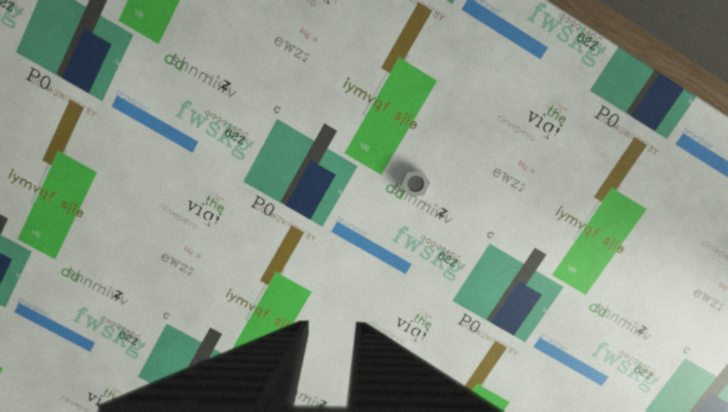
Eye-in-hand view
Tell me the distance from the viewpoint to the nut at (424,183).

I'd say 0.331 m.

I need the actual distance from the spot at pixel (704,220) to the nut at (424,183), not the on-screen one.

Estimated: 0.226 m.

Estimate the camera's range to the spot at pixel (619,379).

It's about 0.367 m away.

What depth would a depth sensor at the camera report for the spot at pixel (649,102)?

The camera is 0.329 m from the spot at pixel (649,102).

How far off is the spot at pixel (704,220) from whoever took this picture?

That's 0.344 m.

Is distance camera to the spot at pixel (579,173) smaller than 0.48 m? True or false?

True.

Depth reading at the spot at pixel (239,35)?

0.325 m.

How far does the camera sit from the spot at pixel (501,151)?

Looks like 0.337 m.

